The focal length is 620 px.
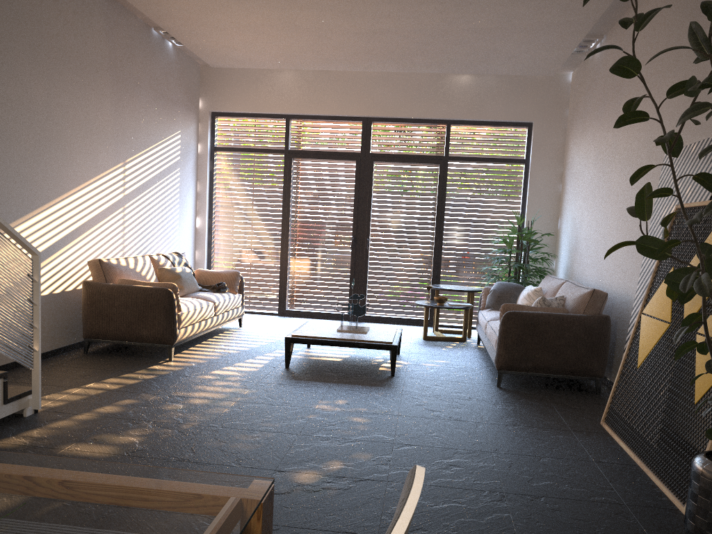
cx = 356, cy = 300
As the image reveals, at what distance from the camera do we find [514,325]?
531 centimetres

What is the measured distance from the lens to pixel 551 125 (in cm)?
831

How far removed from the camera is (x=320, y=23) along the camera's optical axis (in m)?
6.38

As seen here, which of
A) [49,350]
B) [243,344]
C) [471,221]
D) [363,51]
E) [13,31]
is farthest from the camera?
[471,221]

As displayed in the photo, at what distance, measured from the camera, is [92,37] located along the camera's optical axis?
601 cm

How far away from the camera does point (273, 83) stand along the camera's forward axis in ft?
28.5

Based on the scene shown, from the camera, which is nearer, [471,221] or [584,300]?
[584,300]

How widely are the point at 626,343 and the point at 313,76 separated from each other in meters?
5.80

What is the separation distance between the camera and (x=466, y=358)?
6659 mm

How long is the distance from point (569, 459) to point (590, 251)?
11.7 ft

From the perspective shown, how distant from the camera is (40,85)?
208 inches

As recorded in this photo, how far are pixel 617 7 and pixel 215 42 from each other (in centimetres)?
438

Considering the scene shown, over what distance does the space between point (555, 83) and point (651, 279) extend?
4846 mm

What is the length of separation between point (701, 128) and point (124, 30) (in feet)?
18.7

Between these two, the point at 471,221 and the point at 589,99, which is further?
the point at 471,221

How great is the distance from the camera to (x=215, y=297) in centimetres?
705

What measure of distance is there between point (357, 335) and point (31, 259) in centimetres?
297

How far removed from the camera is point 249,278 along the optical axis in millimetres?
9193

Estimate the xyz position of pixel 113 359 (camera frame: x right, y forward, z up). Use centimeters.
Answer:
(-225, 571, -54)

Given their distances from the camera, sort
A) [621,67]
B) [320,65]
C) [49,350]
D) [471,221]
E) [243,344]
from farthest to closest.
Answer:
[471,221]
[320,65]
[243,344]
[49,350]
[621,67]

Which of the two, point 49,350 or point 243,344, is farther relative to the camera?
point 243,344

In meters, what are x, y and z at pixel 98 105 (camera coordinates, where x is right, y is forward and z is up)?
(-2.59, 6.19, 1.97)

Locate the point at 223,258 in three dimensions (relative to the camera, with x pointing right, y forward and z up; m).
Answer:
(-1.98, 9.21, 0.64)
